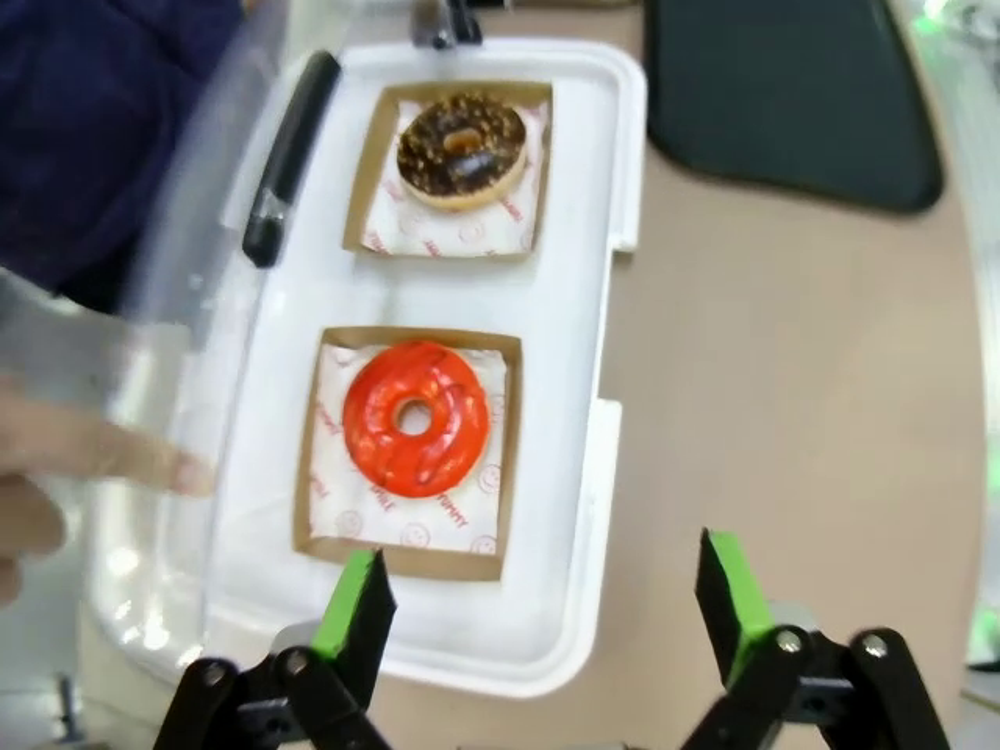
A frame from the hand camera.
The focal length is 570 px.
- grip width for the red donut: 8.6 cm
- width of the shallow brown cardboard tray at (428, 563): 13.4 cm
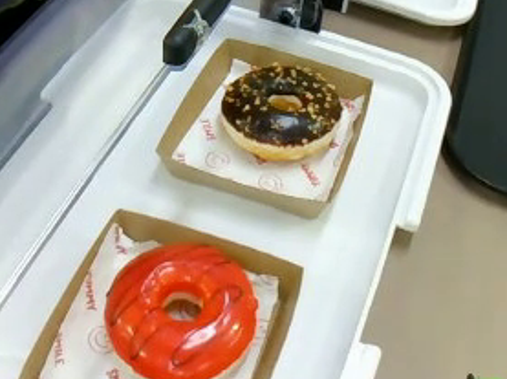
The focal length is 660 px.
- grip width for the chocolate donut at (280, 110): 9.2 cm
